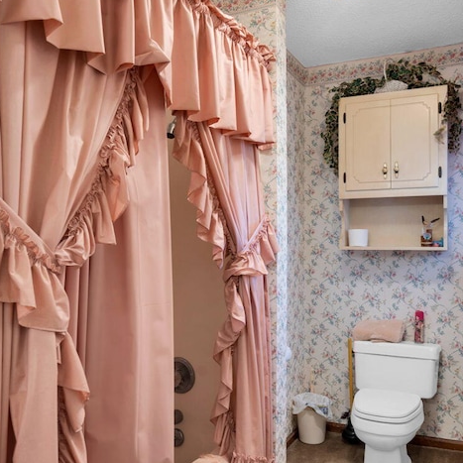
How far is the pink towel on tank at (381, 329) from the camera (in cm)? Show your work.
Edges: (352, 331), (405, 331)
Physical size ≈ 35.4 cm
Apparent size = 405 − 352 = 53 px
Focal length ≈ 520 px
Distance = focal length × physical size ÷ apparent size = 520 × 35.4 ÷ 53 = 347.3 cm
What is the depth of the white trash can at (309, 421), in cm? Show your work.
Edges: (310, 391), (310, 445)
Physical size ≈ 36.5 cm
Apparent size = 445 − 391 = 54 px
Distance = focal length × physical size ÷ apparent size = 520 × 36.5 ÷ 54 = 351.5 cm
